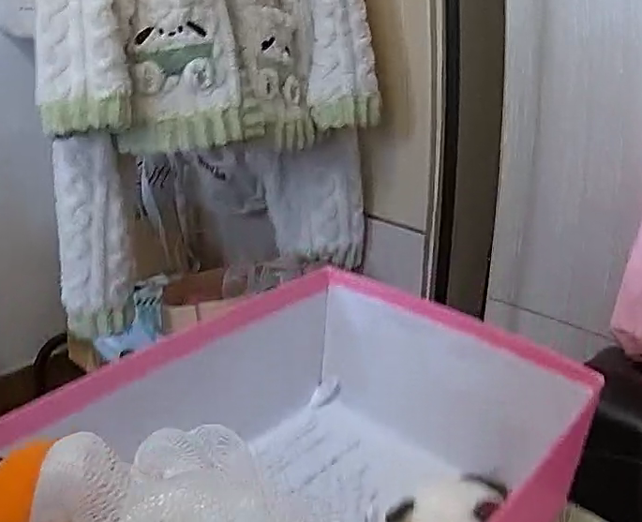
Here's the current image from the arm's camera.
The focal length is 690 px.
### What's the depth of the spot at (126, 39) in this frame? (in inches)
36.4 in

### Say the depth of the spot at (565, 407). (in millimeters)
385 mm

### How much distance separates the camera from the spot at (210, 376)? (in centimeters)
41.1 cm

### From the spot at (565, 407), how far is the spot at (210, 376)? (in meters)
0.212 m

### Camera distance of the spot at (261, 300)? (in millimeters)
434 mm

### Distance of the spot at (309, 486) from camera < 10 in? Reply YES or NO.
NO

